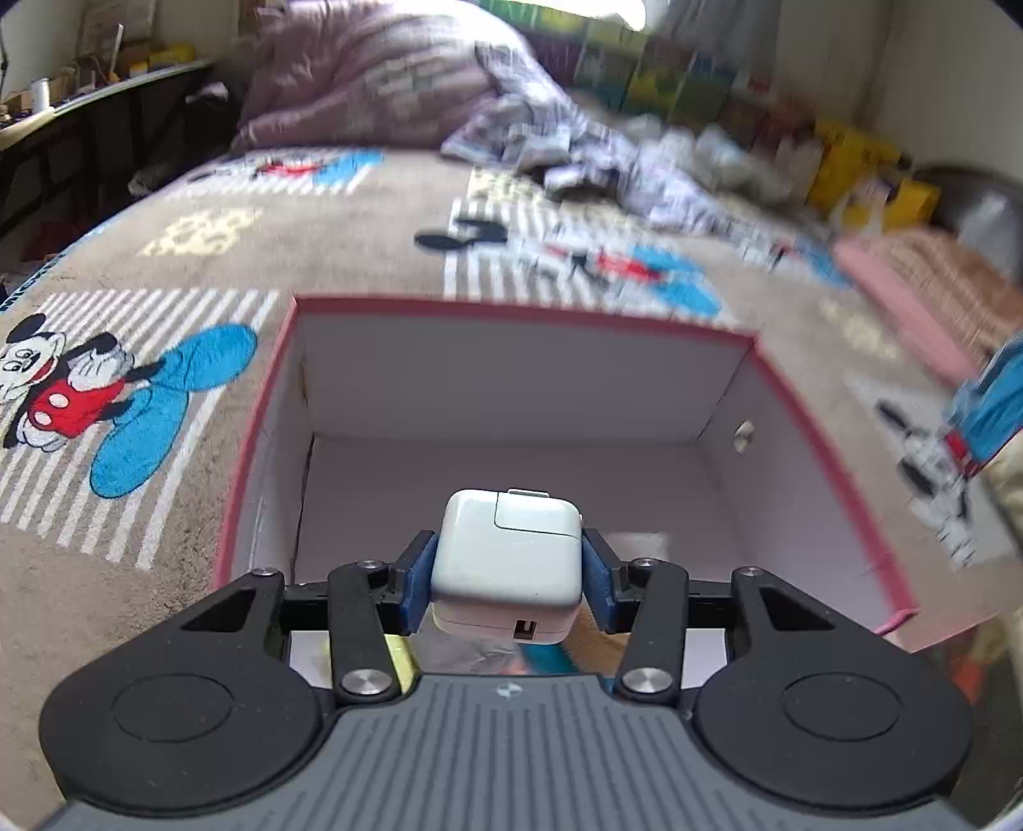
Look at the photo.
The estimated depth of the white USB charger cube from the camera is 12 centimeters.
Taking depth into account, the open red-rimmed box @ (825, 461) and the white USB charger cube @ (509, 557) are 19 centimeters apart.
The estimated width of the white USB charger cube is 4 centimeters.
